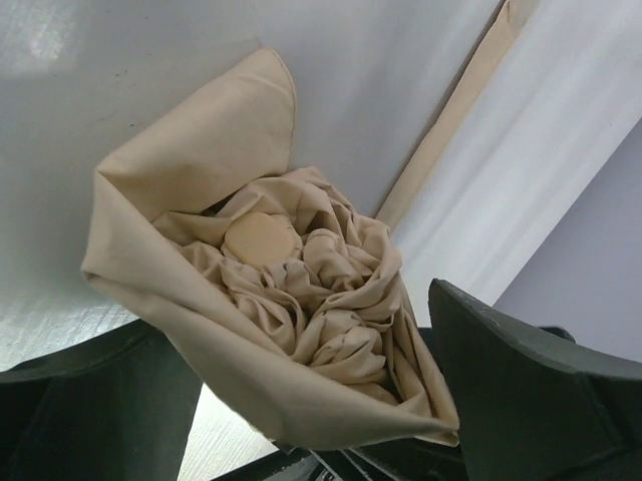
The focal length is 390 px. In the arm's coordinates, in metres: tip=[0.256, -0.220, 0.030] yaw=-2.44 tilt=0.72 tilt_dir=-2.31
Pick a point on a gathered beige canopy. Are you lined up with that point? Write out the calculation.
Gathered beige canopy: at (306, 343)
Where the gripper would land if lowered vertically: (273, 246)
Error right in the image ≈ -0.027 m (measured parallel to the ground, though from here the point appears right of the landing spot)
Error up in the image ≈ 0.025 m (measured parallel to the ground, though from here the point appears below the landing spot)
Image right, in the arm's axes = (cos(yaw), sin(yaw)) = (cos(-2.44), sin(-2.44)) = (-0.764, -0.645)
Image up, in the arm's axes = (-sin(yaw), cos(yaw)) = (0.645, -0.764)
Move = error right × image right + error up × image up = -0.027 × (-0.764, -0.645) + 0.025 × (0.645, -0.764) = (0.037, -0.002) m
New position = tip + move = (0.256, -0.220) + (0.037, -0.002) = (0.293, -0.222) m
Length of the move = √(0.037² + (-0.002)²) = 0.037 m
Lined up (within 0.02 m)? 0.037 ≥ 0.02, so no
